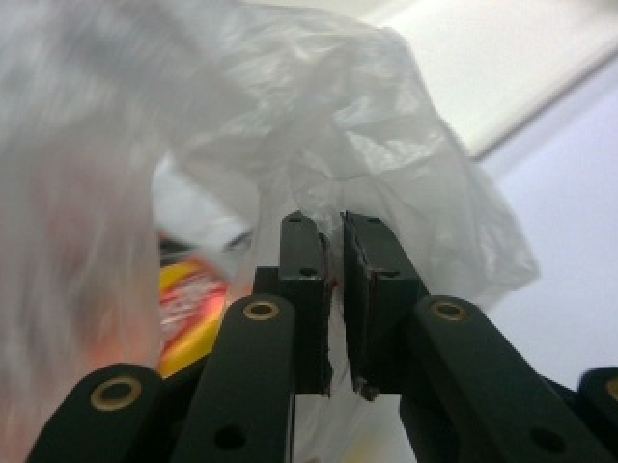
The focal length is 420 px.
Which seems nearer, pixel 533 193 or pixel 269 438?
pixel 269 438

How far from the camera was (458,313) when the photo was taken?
7.5cm

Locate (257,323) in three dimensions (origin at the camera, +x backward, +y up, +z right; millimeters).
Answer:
(-70, -15, -9)

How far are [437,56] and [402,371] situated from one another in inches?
11.86

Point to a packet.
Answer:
(190, 311)

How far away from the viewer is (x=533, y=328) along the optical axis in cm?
18.8

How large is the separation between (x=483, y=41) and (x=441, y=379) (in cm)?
32.9

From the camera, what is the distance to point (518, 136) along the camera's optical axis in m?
0.258

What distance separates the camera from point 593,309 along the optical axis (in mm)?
187

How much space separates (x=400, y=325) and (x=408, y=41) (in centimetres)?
32.3

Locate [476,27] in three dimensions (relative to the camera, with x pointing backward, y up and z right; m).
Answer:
(-0.336, 0.161, 0.132)

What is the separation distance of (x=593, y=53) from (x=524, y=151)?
4.02 inches

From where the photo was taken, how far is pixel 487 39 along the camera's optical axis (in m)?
0.323

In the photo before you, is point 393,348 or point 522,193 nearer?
point 393,348

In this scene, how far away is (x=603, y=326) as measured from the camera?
0.182 meters

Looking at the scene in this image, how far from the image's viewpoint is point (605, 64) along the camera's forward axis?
0.917ft

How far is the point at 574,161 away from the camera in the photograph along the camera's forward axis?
0.238 metres

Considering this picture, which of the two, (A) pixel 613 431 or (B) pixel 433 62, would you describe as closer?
(A) pixel 613 431
